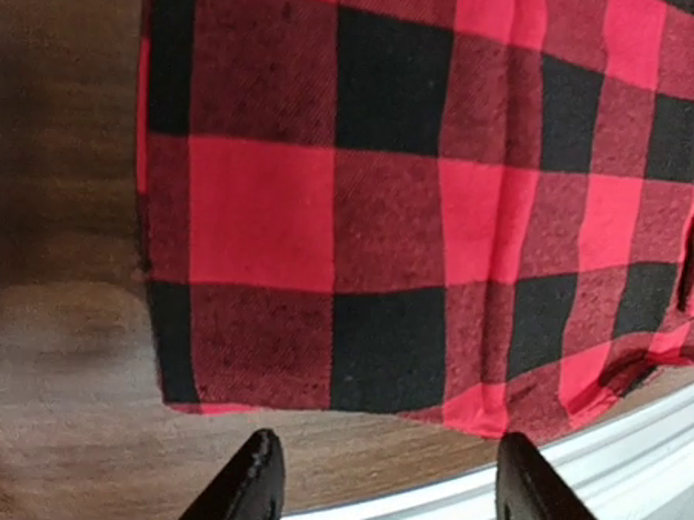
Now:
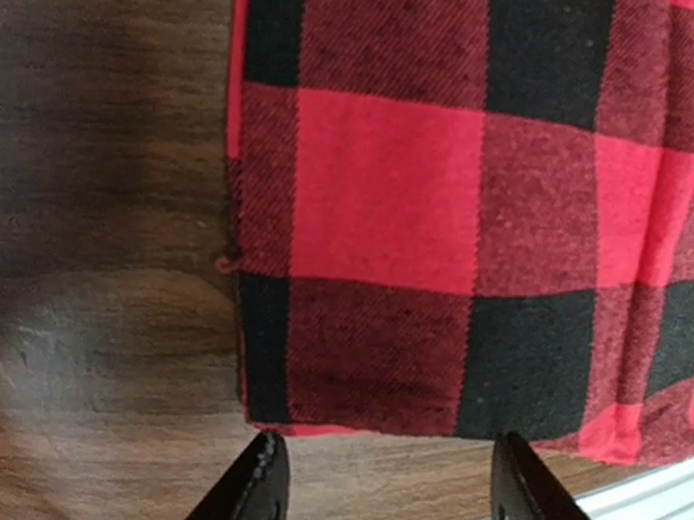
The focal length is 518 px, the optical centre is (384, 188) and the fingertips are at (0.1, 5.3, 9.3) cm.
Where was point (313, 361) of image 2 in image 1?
[212, 350]
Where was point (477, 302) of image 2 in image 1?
[337, 298]
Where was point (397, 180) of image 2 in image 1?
[268, 205]
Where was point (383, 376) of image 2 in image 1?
[268, 360]
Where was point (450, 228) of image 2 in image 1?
[311, 240]
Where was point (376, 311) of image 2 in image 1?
[259, 308]
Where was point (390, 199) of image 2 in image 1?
[263, 219]
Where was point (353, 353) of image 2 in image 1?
[243, 342]
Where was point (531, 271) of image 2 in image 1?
[382, 272]
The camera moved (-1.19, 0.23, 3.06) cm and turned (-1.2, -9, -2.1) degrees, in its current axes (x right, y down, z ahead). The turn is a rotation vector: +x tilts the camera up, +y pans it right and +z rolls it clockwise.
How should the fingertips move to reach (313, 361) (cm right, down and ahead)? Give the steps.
Match in image 1: (212, 350)
Lens distortion: too large to triangulate
Estimated depth: about 10.8 cm
Right of the camera = (x - centre x) * depth / focal length = (313 - 384) * 10.8 / 518 = -1.5 cm
Down from the camera = (y - centre y) * depth / focal length = (361 - 188) * 10.8 / 518 = 3.6 cm
From the fingertips = (right, down, depth) - fingertips = (-1.5, 3.6, 10.8) - (0.1, 5.3, 9.3) = (-1.6, -1.7, 1.5) cm
Would the fingertips close on that exact spot? no
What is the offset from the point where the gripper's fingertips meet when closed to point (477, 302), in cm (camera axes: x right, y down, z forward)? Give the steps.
Match in image 1: (337, 298)
Lens distortion: small
With the camera's turn undone = (337, 298) rotated by (1.2, 9, 2.1) degrees = (415, 286)
Shift in x = 415 - 477 = -62 px
Pixels from centre = 415 - 384 = 31 px
Depth = (focal length * move right - pixels from centre * move ahead) / shift = (518 * (-1.19) - 31 * 3.06) / (-62) = (-616.42 - 94.86) / (-62) = -711.28 / (-62) = 11.5 cm
Right of the camera = (x - centre x) * depth / focal length = (477 - 384) * 11.5 / 518 = 2.1 cm
Down from the camera = (y - centre y) * depth / focal length = (302 - 188) * 11.5 / 518 = 2.5 cm
From the fingertips = (right, down, depth) - fingertips = (2.1, 2.5, 11.5) - (0.1, 5.3, 9.3) = (2.0, -2.8, 2.2) cm
Would the fingertips close on that exact spot? no
